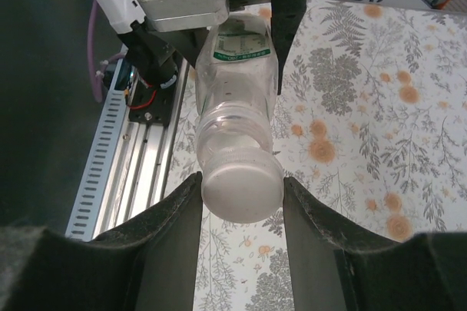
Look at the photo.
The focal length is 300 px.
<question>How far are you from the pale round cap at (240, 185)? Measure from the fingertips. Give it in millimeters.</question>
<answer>15 millimeters</answer>
